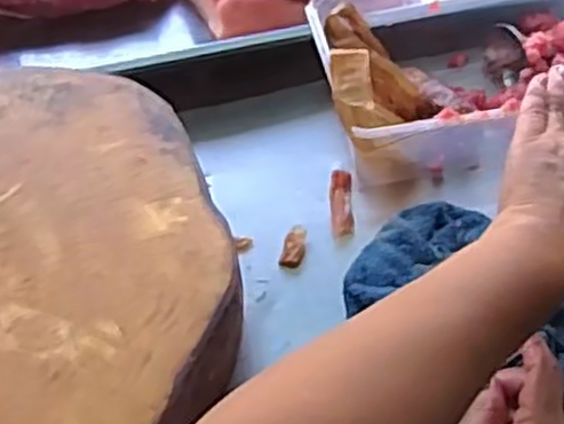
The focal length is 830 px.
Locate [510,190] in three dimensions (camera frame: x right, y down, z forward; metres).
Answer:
(0.136, -0.013, 0.483)

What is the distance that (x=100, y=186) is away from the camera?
53.9 centimetres

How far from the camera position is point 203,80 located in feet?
2.313

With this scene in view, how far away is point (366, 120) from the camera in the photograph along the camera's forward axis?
572mm

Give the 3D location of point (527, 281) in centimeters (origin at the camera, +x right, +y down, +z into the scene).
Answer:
(12.7, 3.6, 41.9)

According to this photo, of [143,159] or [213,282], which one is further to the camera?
[143,159]

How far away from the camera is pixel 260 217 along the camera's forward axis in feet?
2.080

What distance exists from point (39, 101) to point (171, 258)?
0.525 ft

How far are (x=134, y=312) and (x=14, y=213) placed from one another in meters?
0.105

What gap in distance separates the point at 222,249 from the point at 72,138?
0.435 feet

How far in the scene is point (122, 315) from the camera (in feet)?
1.601

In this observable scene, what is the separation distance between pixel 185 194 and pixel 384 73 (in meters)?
0.193

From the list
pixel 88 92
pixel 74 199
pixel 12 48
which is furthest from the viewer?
pixel 12 48

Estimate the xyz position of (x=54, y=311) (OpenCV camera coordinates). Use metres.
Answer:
(-0.124, 0.055, 0.494)

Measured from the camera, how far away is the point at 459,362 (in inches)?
14.47

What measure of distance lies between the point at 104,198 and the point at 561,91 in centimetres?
30.0

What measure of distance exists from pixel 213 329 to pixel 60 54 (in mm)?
373

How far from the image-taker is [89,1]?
746 millimetres

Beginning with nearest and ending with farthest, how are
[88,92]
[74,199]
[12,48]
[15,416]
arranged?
1. [15,416]
2. [74,199]
3. [88,92]
4. [12,48]

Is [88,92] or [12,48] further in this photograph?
[12,48]

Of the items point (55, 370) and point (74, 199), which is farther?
point (74, 199)

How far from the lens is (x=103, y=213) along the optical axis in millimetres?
526

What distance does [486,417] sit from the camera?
47.3 cm
